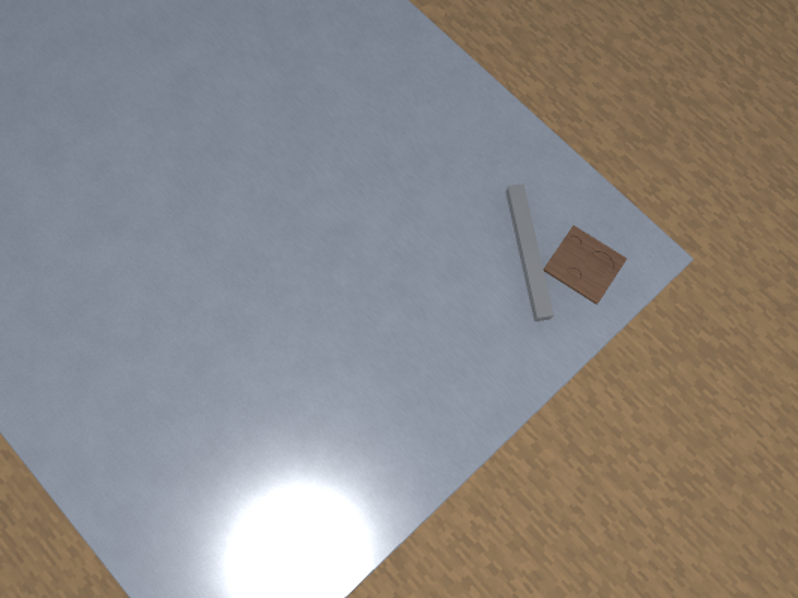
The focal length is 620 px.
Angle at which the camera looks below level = 72 degrees
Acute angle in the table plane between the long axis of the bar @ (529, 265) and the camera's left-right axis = 81 degrees
